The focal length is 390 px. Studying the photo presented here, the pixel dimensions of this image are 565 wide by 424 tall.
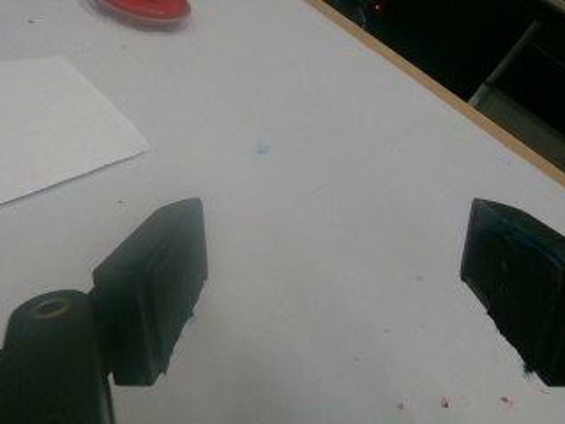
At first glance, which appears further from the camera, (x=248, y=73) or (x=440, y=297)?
(x=248, y=73)

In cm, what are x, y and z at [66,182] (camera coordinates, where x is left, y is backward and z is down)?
(10.5, -19.2, -1.4)

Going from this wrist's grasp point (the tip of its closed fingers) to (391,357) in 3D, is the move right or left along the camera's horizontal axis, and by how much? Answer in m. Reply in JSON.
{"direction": "right", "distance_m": 0.038}

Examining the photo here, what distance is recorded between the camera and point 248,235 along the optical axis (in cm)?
20.7

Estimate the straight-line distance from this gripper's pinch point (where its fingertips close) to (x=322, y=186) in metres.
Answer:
0.145

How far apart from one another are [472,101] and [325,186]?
5.286 ft

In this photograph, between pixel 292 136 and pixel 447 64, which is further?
pixel 447 64

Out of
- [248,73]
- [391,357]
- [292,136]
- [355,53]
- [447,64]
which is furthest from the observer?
[447,64]

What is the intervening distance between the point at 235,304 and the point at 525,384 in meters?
0.165

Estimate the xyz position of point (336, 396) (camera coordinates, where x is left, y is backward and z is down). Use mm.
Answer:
(-24, -165, 80)

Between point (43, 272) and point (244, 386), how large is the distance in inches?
3.67

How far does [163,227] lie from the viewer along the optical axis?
82 millimetres

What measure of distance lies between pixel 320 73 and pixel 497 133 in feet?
0.821

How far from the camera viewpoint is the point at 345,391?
0.168 m

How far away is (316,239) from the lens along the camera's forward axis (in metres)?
0.222

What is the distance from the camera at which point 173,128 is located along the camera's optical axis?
244 millimetres

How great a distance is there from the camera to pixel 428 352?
19.5 cm

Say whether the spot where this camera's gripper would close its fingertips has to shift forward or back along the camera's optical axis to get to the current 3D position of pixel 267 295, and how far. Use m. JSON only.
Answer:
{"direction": "forward", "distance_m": 0.075}

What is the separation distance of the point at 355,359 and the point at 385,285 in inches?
2.05

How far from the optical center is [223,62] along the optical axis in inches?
12.51

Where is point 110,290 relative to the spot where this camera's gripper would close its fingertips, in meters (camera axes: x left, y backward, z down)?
(0.045, 0.045, 0.007)

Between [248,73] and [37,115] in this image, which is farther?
[248,73]

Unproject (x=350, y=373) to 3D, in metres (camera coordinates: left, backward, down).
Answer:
(-0.031, -0.174, 0.074)

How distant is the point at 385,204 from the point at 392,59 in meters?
0.308

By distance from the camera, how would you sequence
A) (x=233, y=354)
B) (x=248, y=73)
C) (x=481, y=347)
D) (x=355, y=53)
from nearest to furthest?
(x=233, y=354)
(x=481, y=347)
(x=248, y=73)
(x=355, y=53)

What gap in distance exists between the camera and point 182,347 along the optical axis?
0.519 feet

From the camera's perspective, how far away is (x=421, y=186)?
0.965 feet
